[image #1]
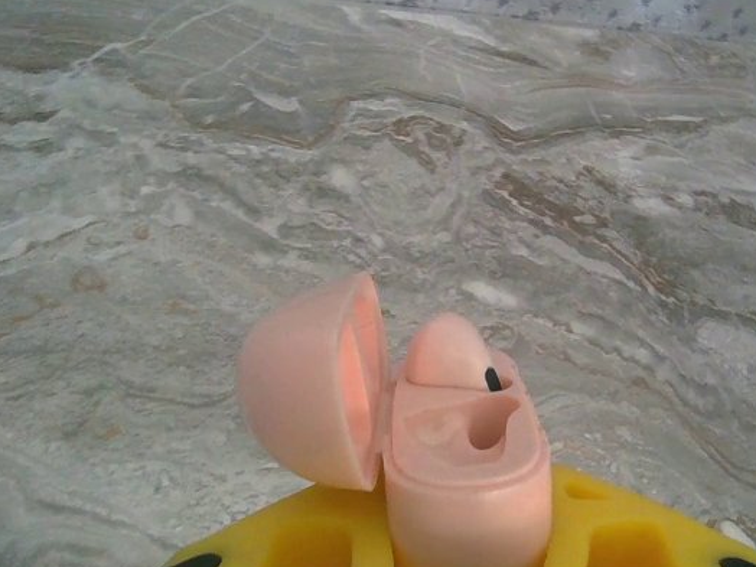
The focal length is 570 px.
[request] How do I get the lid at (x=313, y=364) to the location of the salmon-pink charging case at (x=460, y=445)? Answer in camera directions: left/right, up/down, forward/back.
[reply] Right: 1.7 cm, then down: 1.1 cm, then forward: 0.7 cm
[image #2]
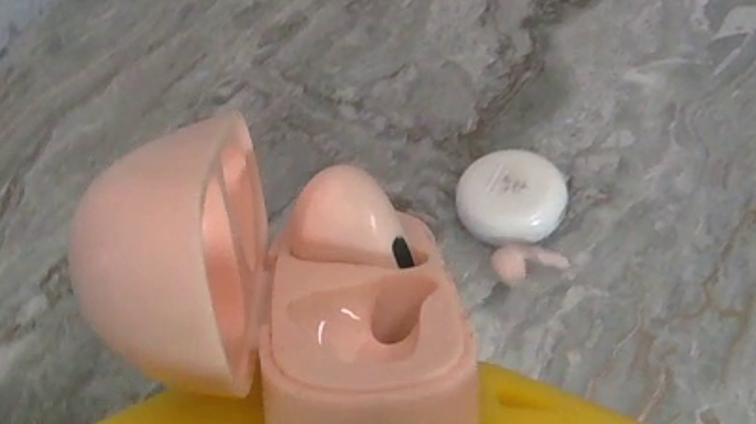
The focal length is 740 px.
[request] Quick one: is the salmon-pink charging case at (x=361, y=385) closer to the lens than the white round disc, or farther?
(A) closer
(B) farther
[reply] (A) closer
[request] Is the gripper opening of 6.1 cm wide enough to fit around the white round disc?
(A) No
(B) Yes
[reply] (B) Yes
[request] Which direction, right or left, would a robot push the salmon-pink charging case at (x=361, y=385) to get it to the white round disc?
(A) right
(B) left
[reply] (A) right
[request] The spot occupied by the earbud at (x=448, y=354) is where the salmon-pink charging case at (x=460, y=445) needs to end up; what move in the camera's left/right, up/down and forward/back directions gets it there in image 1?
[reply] Left: 0.2 cm, then up: 1.0 cm, then forward: 1.2 cm
